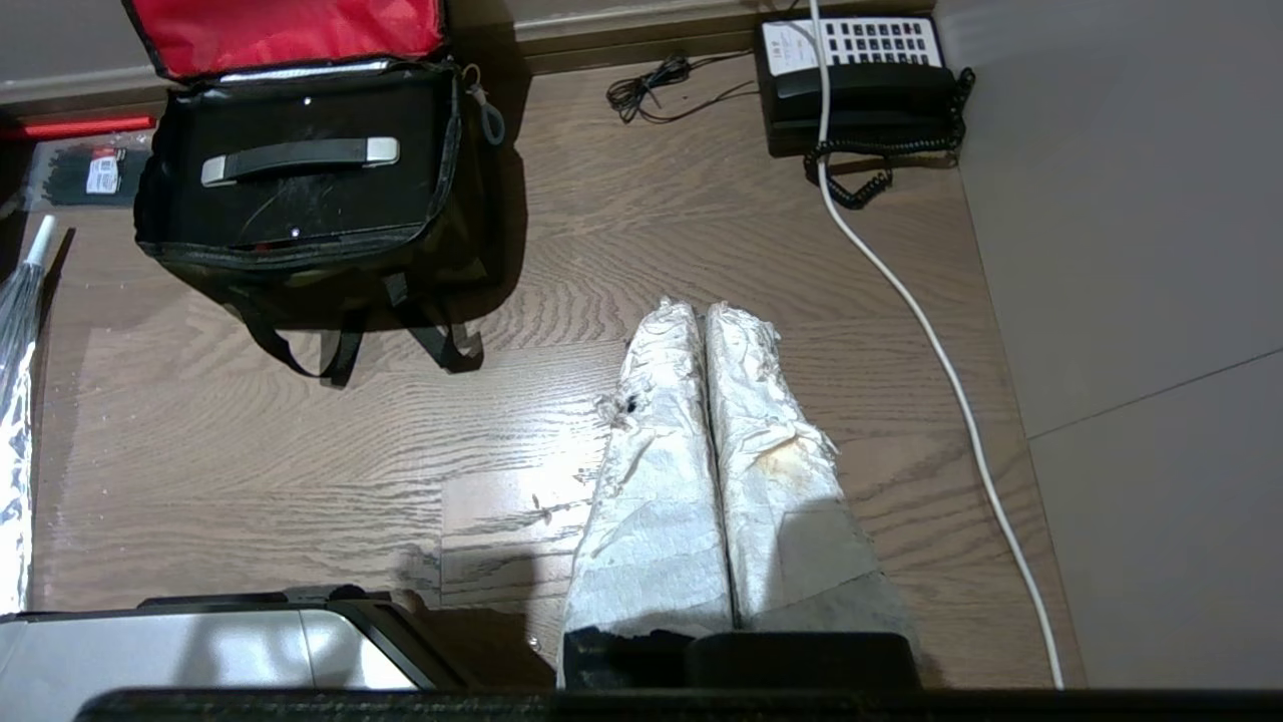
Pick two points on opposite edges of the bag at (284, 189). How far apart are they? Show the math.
Physical size ≈ 32.1 cm
Edges: (136, 197), (482, 180)
Size in the image = √((482 − 136)² + (197 − 180)²) = 346 px
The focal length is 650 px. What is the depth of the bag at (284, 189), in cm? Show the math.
Distance from the camera = focal length × physical size ÷ size in the image = 650 × 32.1 ÷ 346 = 60.3 cm
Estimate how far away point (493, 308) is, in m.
0.727
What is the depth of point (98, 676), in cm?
40.1
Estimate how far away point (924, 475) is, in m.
0.642
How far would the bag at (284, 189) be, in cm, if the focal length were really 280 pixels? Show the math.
Distance from the camera = focal length × physical size ÷ size in the image = 280 × 32.1 ÷ 346 = 26.0 cm
